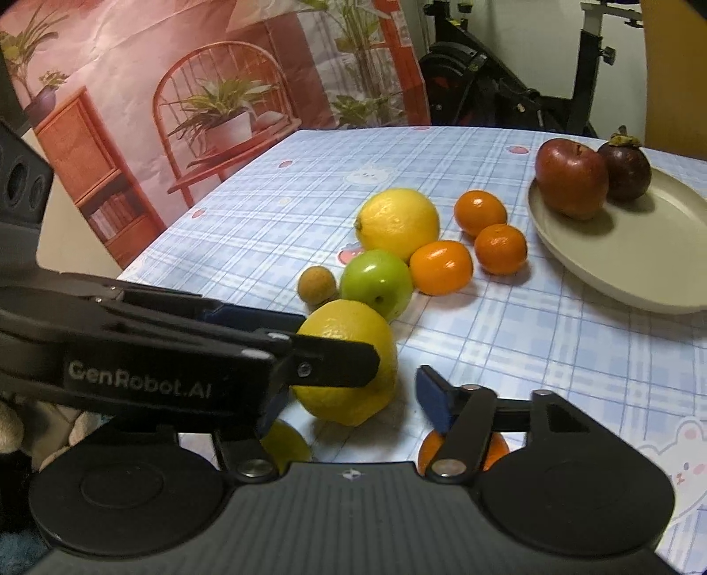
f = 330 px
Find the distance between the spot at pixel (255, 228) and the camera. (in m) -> I'd estimate 0.369 metres.
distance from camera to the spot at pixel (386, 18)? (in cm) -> I'd say 84.5 centimetres.
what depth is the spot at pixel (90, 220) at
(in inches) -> 29.3 inches, roughly.
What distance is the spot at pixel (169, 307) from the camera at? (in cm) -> Looks like 14.2 centimetres.
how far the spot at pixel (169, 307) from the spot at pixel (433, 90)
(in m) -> The distance is about 1.335 metres.
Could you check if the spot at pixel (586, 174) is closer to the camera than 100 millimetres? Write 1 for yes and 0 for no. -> 0
